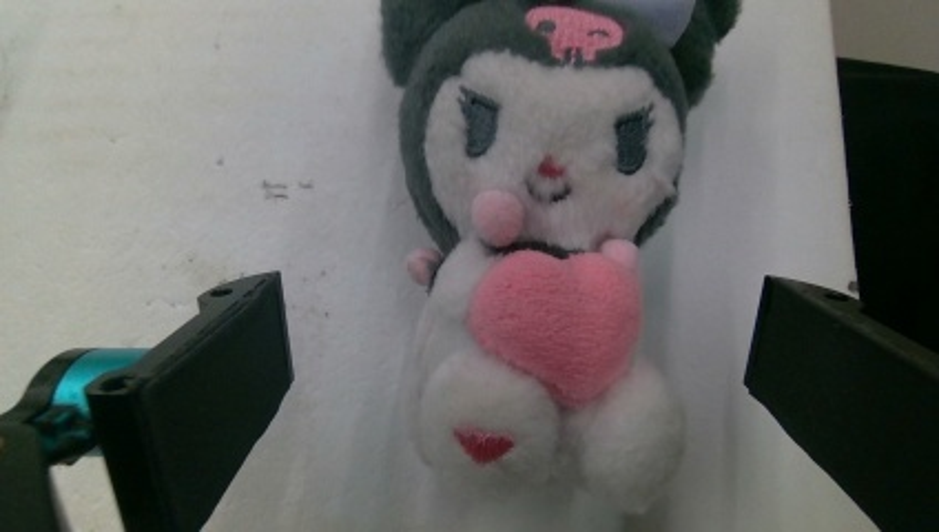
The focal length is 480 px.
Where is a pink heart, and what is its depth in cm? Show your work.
Pixel: (556, 309)
Endpoints: (497, 265), (629, 358)
Size in pixels = sqrt((629 - 497)^2 + (358 - 265)^2) = 161 px
True size: about 2.6 cm
Depth = focal length * true size / size in pixels = 480 * 2.6 / 161 = 7.8 cm
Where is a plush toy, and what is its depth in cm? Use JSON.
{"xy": [552, 85], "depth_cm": 8.4}
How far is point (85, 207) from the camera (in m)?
0.146
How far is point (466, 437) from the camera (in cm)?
7.3
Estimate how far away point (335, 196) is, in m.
0.142
